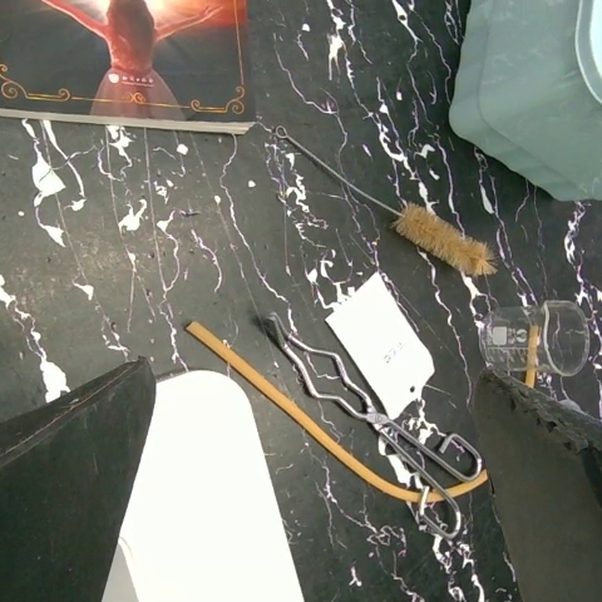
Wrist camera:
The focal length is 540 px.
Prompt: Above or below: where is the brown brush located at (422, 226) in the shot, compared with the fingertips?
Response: above

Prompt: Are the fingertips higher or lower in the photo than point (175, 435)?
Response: higher

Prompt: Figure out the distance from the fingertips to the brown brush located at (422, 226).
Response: 11.1 in

